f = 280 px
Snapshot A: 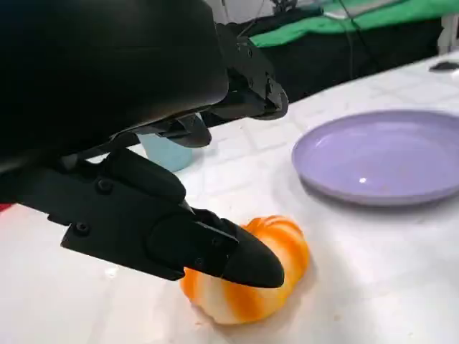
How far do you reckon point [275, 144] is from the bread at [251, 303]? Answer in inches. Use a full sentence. The real-world distance between point [275, 144] and the bread at [251, 303] is approximately 12 inches.
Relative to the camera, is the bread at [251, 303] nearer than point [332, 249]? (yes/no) Yes
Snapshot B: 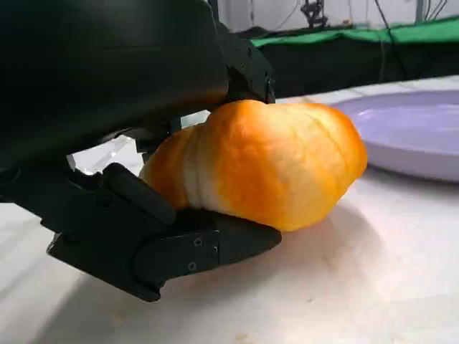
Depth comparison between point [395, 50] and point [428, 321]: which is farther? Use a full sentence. Comparing point [395, 50] with point [428, 321], the object at greater depth is point [395, 50].
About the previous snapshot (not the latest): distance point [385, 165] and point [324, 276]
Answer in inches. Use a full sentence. A string stretched from point [385, 165] to point [324, 276] would measure 6 inches.
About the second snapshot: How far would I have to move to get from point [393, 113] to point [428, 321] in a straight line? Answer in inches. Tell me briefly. From point [393, 113] to point [428, 321] it is 10 inches.
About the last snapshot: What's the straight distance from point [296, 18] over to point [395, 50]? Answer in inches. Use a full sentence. In the real scene, point [296, 18] and point [395, 50] are separated by 31 inches, point to point.
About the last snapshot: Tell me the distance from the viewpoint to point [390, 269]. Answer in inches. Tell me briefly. Looking through the camera, point [390, 269] is about 5 inches away.
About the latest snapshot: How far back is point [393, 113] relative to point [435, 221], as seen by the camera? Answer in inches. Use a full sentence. Point [393, 113] is more remote from the camera than point [435, 221] by 6 inches.
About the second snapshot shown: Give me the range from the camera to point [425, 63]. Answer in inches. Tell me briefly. Looking through the camera, point [425, 63] is about 29 inches away.
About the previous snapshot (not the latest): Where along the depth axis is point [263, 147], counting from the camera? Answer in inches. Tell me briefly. The scene depth at point [263, 147] is 18 inches.
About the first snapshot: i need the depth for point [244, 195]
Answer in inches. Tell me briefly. Measured from the camera, point [244, 195] is 14 inches away.
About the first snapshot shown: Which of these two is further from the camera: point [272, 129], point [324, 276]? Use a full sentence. Checking point [272, 129] against point [324, 276], the farther from the camera turns out to be point [272, 129].
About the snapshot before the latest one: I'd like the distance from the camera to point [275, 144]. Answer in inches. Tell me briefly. The image puts point [275, 144] at a depth of 18 inches.
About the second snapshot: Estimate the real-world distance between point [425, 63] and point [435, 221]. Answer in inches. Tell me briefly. Point [425, 63] and point [435, 221] are 31 inches apart.
